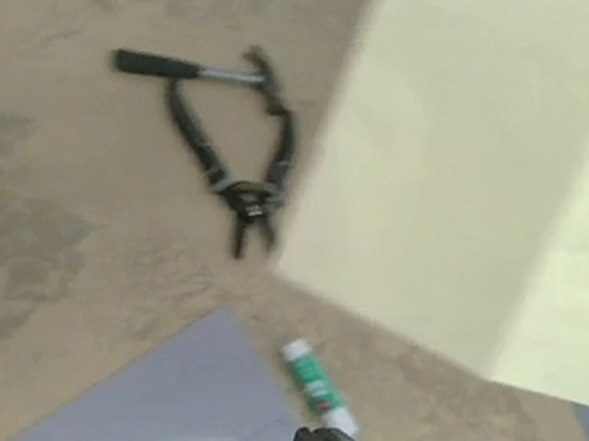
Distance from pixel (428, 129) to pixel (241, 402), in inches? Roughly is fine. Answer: 15 inches
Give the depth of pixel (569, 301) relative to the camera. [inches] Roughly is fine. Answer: 9 inches
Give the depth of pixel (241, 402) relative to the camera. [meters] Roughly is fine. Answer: 0.58 meters
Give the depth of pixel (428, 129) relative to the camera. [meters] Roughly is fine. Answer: 0.24 meters
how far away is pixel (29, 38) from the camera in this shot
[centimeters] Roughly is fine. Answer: 61 centimeters
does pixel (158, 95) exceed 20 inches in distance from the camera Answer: Yes
